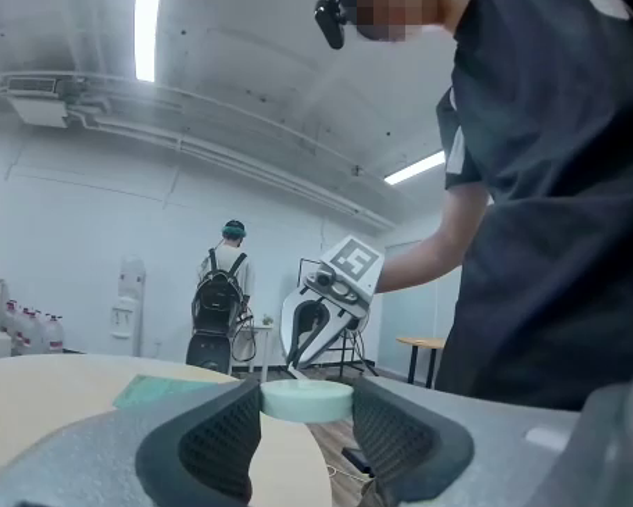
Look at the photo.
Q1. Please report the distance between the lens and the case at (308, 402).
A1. 0.08m

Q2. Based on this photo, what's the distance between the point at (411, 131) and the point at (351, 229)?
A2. 2.05m

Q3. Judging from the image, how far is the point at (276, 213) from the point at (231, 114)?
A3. 1.58m

